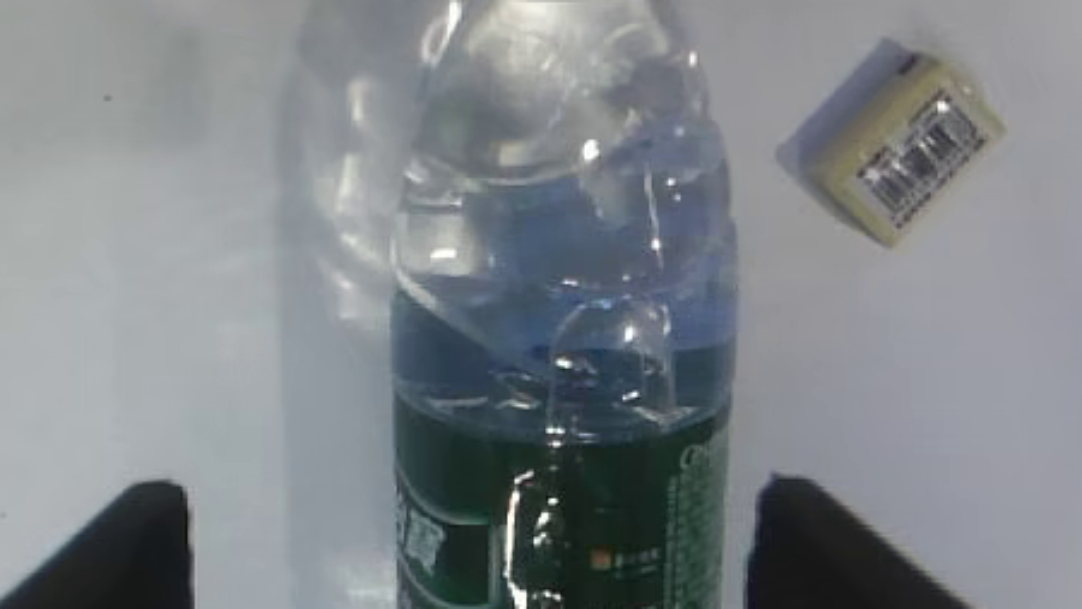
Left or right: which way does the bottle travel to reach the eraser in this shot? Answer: Right
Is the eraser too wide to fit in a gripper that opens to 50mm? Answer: No
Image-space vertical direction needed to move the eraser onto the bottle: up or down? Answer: Down
